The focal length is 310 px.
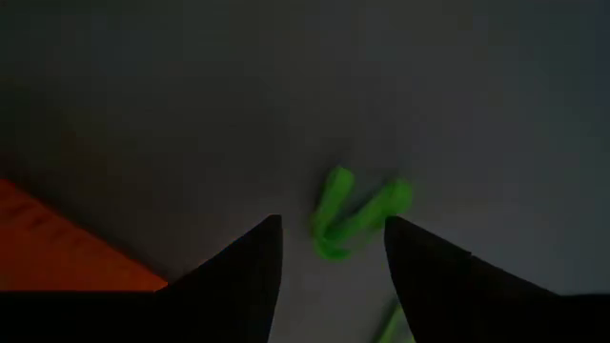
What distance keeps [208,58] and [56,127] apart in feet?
0.210

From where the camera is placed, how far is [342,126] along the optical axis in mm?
119

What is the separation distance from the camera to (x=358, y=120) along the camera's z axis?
11.8 centimetres

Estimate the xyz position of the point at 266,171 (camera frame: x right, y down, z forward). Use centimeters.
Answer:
(-1.7, -0.1, 12.6)

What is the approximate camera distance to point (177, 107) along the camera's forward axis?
114 mm

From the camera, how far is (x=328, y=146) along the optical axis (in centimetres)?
12.2

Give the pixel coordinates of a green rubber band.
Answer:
(378, 206)

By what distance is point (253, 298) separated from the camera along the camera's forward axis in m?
0.067

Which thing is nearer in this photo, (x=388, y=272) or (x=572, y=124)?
(x=572, y=124)

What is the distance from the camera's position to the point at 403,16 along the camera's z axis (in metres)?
0.103

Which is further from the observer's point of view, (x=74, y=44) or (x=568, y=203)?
(x=568, y=203)

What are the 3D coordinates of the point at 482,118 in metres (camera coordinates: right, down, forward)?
(0.068, -0.021, 0.119)

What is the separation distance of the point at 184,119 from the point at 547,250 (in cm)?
17.6

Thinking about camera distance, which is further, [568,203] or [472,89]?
[568,203]

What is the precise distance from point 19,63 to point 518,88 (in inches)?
7.02

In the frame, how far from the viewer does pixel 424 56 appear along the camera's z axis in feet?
0.356

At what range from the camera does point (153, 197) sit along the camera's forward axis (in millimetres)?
129

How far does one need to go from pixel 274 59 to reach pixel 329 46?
0.019 metres
